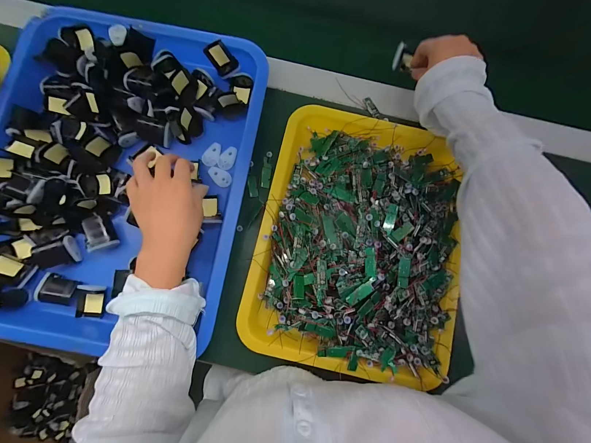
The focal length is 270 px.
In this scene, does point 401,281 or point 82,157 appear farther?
point 82,157

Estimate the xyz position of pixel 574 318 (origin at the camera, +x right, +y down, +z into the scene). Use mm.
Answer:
(183, 64, 179)

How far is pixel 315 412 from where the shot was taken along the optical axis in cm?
22.1

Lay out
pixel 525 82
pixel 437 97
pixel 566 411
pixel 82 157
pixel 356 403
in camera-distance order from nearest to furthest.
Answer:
pixel 566 411 → pixel 356 403 → pixel 437 97 → pixel 82 157 → pixel 525 82

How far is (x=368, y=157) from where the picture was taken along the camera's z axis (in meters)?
0.38

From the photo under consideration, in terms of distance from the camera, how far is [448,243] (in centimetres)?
34.7

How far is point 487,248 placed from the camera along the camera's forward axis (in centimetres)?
25.6

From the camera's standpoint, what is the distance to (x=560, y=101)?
1.07m

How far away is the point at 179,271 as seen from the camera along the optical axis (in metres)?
0.29

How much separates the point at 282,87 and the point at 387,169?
202 mm

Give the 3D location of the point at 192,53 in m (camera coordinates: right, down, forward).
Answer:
(-0.154, -0.252, 0.407)

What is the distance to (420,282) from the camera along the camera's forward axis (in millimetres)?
326

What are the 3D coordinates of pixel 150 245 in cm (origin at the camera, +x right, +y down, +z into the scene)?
(-15.4, 2.5, 28.8)

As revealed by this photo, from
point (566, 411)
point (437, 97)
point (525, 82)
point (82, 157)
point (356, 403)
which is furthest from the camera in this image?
point (525, 82)

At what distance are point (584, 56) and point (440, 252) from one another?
123.9cm

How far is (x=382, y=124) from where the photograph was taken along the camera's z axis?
0.37 metres

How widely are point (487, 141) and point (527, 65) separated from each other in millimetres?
1417

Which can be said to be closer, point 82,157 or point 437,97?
point 437,97

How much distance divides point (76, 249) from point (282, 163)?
298 millimetres

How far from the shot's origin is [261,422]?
218 mm

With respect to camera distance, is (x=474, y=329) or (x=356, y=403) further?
(x=474, y=329)

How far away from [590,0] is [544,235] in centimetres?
133.7

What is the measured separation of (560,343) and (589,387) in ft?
0.08
